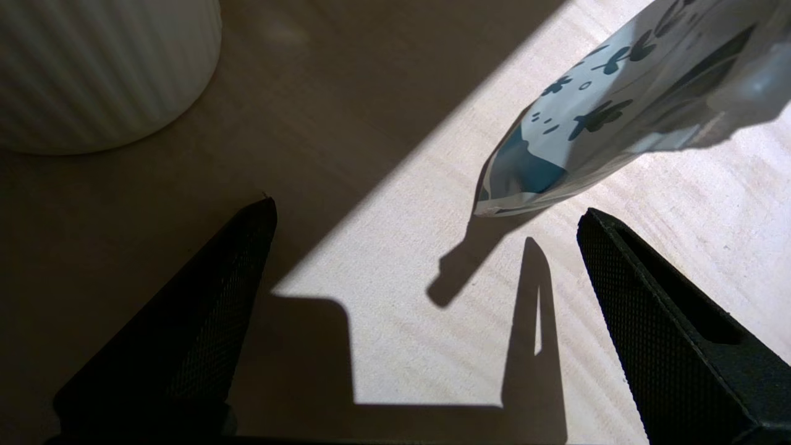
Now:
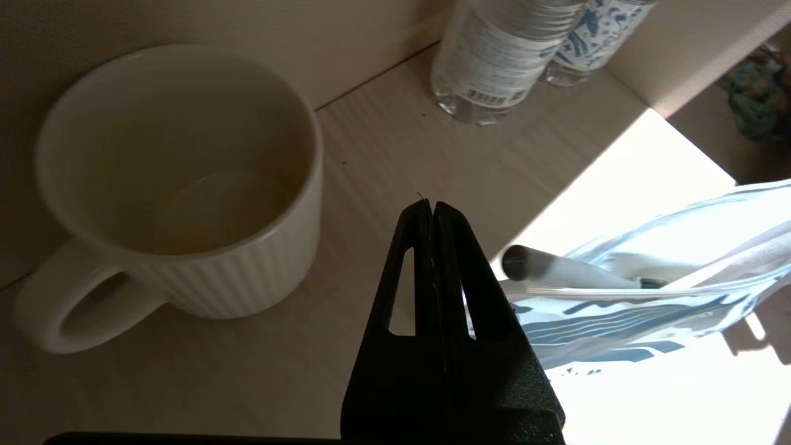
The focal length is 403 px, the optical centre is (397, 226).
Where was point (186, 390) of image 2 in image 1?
[19, 275]
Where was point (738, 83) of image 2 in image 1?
out of view
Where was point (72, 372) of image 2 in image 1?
out of view
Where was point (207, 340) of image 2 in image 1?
[53, 199]
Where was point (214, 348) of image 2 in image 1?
[66, 210]
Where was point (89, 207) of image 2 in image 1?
out of view
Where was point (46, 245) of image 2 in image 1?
out of view
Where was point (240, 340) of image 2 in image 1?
[111, 196]
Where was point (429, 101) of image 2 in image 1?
out of view
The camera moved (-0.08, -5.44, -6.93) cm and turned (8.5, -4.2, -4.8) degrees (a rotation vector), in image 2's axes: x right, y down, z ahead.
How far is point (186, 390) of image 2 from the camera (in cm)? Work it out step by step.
Same point in image 1: (19, 275)
Lens distortion: small
With the camera's turn undone = (19, 275) rotated by (-8.5, 4.2, 4.8) degrees = (58, 302)
Parallax in x = 58 - 186 = -128 px
Pixels from centre = 58 - 397 = -339 px
Depth = (focal length * move right - pixels from centre * move ahead) / parallax = (403 * (-0.08) - (-339) * (-6.93)) / (-128) = (-32.24 - 2349.27) / (-128) = -2381.51 / (-128) = 18.6 cm
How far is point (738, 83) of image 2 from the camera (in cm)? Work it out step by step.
Same point in image 1: out of view, so can't triangulate
Depth by eye: about 152.2 cm
